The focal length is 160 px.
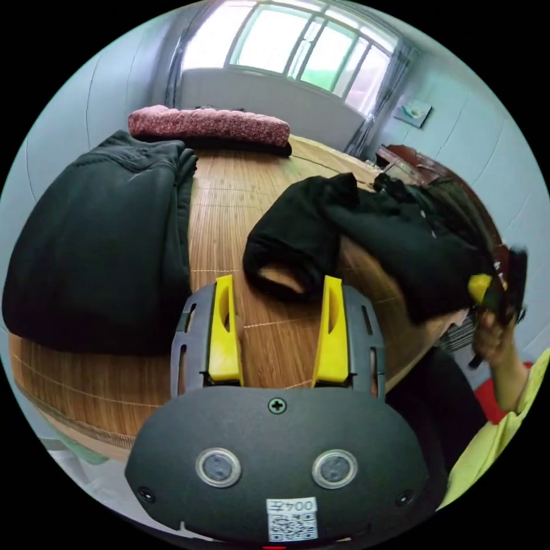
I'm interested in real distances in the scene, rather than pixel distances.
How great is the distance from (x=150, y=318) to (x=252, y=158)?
53.3cm

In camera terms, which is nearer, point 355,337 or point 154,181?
point 355,337

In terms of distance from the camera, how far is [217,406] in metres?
0.043

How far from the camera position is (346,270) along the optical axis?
257mm

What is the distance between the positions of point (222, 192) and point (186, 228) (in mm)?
139

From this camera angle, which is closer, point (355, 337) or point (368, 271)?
point (355, 337)

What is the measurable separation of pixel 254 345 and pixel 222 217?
0.650ft

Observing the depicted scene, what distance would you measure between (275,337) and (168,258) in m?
0.131

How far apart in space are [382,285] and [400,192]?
82.7 centimetres

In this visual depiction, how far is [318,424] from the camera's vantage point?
3.9 centimetres

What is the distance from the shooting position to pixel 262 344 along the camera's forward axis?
0.519 ft

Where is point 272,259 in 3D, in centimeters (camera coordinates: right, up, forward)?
(-0.5, 2.7, 20.7)

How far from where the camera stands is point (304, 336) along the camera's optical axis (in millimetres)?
176

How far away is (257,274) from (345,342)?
0.137 meters

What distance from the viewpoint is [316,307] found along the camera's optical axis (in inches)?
7.98

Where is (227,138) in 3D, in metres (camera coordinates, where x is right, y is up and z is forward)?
(-0.165, 0.478, 0.403)

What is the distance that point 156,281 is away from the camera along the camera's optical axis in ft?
0.359

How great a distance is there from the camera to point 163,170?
5.90 inches

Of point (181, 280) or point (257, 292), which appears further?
point (257, 292)

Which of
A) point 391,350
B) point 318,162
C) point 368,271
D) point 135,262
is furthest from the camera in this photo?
point 318,162

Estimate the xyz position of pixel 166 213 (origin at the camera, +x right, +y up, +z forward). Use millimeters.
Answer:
(-116, 71, 140)

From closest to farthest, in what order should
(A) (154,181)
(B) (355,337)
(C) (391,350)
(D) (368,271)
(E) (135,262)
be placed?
(B) (355,337)
(E) (135,262)
(A) (154,181)
(C) (391,350)
(D) (368,271)

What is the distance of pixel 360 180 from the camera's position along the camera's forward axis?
718 millimetres
